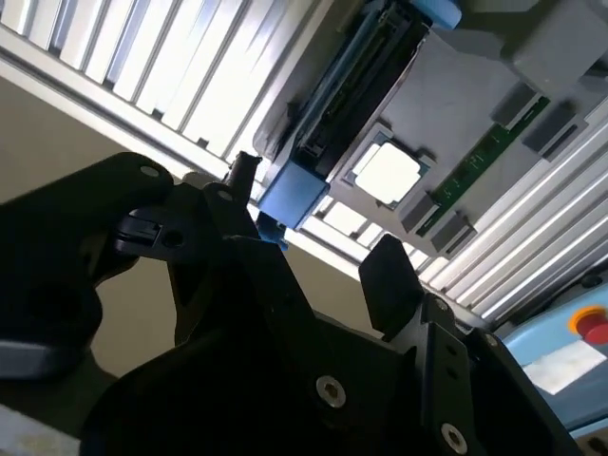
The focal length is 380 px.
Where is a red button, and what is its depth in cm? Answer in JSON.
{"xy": [592, 327], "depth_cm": 34.1}
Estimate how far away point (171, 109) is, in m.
0.293
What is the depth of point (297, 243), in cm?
35.7
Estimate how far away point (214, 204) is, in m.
0.100
